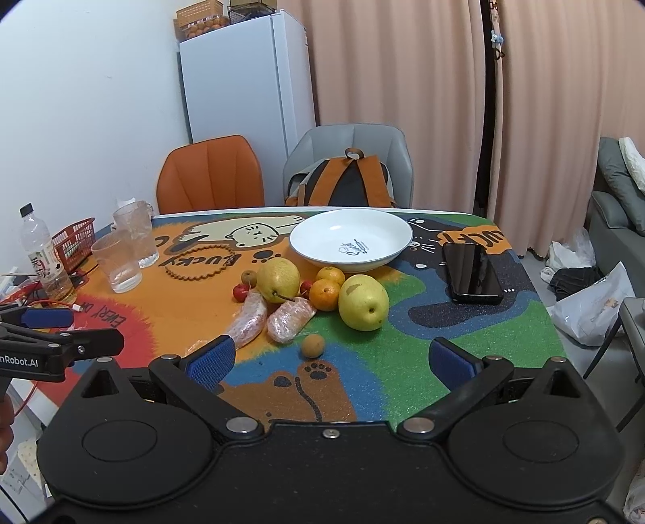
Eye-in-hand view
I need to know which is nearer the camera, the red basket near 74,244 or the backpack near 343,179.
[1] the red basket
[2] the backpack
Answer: 1
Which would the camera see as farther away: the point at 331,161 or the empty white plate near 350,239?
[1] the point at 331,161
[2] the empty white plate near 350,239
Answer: 1
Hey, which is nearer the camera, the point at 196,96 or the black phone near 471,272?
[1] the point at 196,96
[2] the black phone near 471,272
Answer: 2
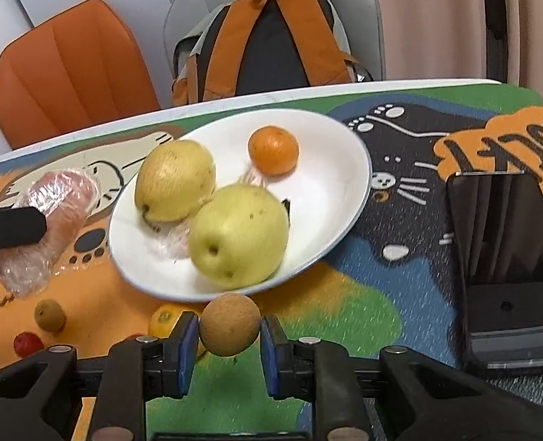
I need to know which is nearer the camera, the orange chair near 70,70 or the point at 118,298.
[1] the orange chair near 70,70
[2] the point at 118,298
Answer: 2
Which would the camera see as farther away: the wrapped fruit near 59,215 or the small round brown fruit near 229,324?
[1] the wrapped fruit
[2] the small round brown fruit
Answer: 1
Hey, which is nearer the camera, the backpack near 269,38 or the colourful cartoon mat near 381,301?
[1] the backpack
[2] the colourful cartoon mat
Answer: 2
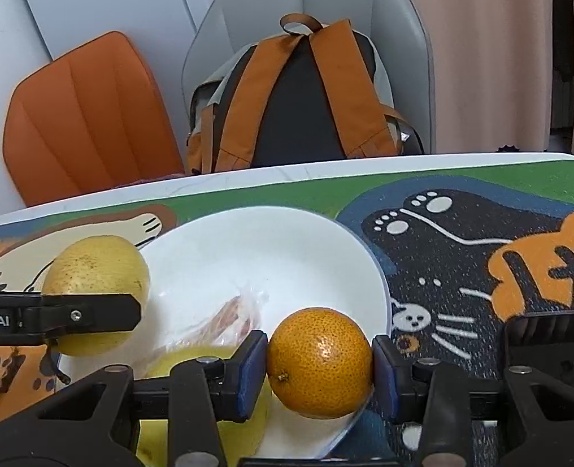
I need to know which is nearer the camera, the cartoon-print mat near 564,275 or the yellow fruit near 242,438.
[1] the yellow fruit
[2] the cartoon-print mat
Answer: 1
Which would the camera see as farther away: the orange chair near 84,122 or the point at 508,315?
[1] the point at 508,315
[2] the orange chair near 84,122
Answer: 2
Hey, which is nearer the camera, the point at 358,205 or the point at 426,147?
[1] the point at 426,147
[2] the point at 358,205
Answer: 2
